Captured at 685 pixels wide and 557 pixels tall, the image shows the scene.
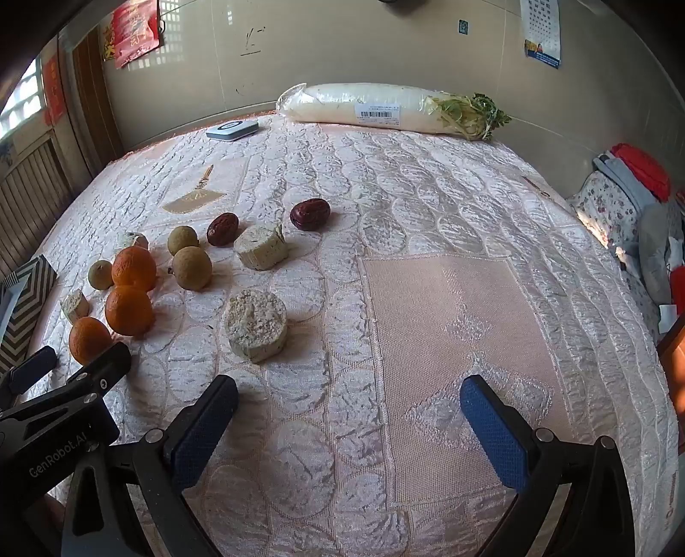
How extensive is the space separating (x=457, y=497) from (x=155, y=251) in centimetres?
25.1

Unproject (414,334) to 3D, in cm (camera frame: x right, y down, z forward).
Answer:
(3.4, 1.5, 12.6)

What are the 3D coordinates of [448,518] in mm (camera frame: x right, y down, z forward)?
(42, 87, 75)

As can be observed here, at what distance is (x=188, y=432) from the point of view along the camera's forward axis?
2.58 inches

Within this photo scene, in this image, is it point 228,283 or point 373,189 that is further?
point 373,189

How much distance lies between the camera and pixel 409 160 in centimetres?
24.4

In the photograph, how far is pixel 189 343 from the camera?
0.124 metres

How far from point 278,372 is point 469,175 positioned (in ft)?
0.835

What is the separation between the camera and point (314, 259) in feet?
0.519

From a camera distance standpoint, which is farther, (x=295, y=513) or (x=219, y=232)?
(x=219, y=232)

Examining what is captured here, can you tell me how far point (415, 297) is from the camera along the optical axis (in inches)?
5.47

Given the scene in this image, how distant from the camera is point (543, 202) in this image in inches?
7.47

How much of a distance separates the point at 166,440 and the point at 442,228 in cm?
19.6

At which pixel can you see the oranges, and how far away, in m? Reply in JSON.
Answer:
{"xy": [129, 309], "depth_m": 0.110}

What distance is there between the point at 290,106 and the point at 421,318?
0.363 metres

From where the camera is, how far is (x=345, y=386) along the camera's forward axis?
112 mm

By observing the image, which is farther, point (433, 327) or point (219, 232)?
point (219, 232)

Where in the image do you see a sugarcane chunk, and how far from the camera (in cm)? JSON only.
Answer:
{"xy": [256, 324], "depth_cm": 11.1}

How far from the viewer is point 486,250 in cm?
16.1

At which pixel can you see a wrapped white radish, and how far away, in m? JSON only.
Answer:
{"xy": [377, 105], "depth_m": 0.273}
